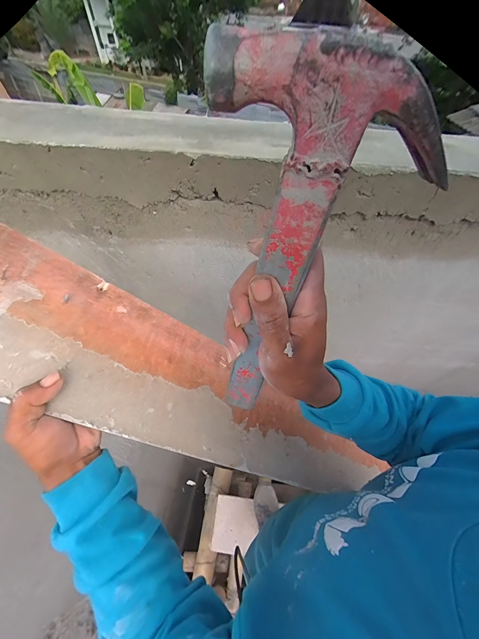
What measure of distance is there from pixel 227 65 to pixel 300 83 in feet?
0.11

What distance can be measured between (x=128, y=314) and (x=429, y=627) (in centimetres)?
34.2

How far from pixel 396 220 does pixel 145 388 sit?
17.34 inches

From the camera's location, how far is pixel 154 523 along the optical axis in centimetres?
29.8

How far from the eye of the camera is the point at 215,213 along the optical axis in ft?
1.36

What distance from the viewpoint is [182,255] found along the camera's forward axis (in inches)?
19.47

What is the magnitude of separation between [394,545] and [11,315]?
378 mm

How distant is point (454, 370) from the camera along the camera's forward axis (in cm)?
80.3

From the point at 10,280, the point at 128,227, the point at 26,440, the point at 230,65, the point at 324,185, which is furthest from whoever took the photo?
the point at 128,227

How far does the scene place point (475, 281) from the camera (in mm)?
501

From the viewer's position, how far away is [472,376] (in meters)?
0.81

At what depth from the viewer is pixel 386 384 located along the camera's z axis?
331 mm

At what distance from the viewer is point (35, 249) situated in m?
0.28

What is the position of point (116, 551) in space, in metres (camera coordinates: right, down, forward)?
(-0.120, 0.228, 0.257)

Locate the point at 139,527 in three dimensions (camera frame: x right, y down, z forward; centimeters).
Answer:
(-10.6, 22.2, 27.8)

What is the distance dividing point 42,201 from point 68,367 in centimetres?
30.5

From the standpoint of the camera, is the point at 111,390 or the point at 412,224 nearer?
the point at 111,390

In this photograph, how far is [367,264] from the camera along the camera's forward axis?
1.593ft

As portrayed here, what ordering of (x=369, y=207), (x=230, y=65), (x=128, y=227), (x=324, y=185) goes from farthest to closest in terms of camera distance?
(x=128, y=227), (x=369, y=207), (x=324, y=185), (x=230, y=65)

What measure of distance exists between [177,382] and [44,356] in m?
0.15

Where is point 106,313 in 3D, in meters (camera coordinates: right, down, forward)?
(-0.155, -0.007, 0.305)

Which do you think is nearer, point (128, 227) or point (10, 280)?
point (10, 280)

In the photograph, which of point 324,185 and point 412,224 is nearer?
point 324,185
